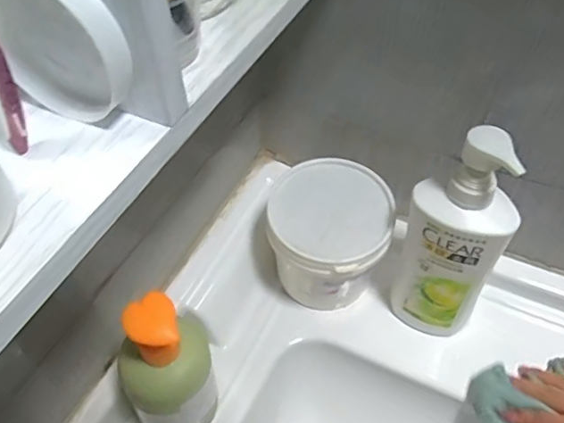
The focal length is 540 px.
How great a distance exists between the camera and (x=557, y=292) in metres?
0.582

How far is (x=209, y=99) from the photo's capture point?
0.954 ft

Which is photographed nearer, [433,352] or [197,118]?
[197,118]

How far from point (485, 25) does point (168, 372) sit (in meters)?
0.384

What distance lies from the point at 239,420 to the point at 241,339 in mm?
90

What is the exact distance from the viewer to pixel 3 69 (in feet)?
0.767

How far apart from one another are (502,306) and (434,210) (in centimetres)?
21.4

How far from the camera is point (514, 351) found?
57.7 centimetres

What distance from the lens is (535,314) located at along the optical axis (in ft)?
1.931

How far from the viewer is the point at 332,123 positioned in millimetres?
605

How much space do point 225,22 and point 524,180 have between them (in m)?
0.352

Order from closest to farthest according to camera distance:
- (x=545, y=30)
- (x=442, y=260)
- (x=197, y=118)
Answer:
(x=197, y=118) → (x=545, y=30) → (x=442, y=260)

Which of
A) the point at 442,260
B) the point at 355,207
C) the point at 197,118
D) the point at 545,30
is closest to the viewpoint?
the point at 197,118

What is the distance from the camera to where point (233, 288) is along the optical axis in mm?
590

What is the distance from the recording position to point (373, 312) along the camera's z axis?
0.601m

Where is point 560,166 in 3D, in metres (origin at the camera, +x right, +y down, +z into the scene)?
(0.260, -0.042, 0.505)

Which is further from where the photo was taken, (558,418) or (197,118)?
(558,418)

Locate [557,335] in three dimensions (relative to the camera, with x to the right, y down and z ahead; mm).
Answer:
(289, 129, 576)

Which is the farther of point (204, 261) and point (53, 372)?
point (204, 261)

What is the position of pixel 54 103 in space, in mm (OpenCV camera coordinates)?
(-119, -56, 279)

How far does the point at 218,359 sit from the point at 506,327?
310 millimetres

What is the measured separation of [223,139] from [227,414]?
321mm

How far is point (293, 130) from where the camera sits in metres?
0.640
